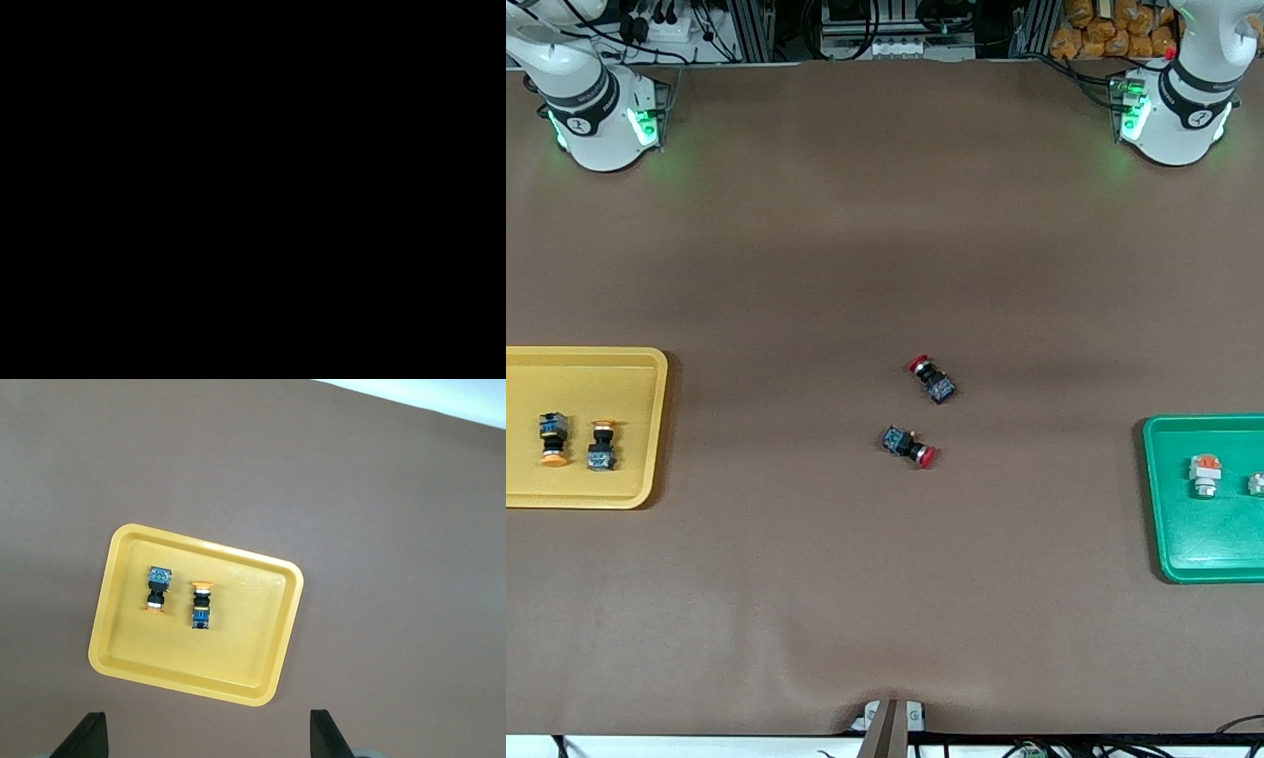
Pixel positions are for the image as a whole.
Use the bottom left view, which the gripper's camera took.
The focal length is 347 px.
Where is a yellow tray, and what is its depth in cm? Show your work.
Pixel: (122, 643)
Edge pixels: (100, 594), (288, 640)
Apparent size = sqrt((288 - 100)**2 + (640 - 594)**2) = 194 px
Physical size ~ 32.9 cm
Depth = focal length * physical size / apparent size = 347 * 32.9 / 194 = 58.8 cm
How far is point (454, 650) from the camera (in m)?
0.645
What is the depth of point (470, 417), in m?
0.609
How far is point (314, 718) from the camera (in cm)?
13.6
